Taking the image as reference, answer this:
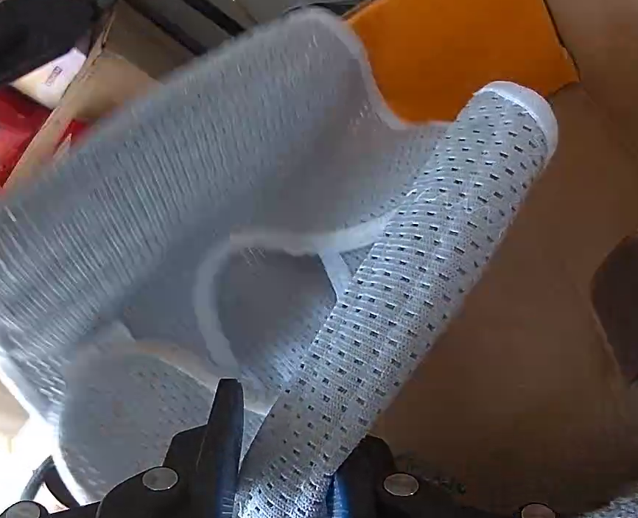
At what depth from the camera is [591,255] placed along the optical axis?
16.7 cm

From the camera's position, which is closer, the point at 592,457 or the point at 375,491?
the point at 375,491

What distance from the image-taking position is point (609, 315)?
12.0cm

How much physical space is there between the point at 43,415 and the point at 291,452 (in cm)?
9.8

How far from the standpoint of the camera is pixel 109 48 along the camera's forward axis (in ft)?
1.523

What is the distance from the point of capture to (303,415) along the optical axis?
92 millimetres

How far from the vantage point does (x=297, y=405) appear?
0.094 meters

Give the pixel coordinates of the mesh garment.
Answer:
(214,231)

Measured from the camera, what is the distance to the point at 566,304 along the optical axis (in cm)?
16.8

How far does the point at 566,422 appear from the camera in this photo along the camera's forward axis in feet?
0.493

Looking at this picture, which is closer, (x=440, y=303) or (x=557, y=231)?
(x=440, y=303)

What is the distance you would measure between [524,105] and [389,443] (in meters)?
0.153

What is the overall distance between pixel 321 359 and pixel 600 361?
0.411 ft

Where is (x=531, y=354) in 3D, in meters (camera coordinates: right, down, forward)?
(0.088, 0.038, 0.169)

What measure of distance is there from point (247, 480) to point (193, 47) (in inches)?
31.43

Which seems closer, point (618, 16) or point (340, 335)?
point (340, 335)

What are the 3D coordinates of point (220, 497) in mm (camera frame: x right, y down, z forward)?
(-18, 44, 75)

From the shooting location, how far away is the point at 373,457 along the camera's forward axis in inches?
3.51
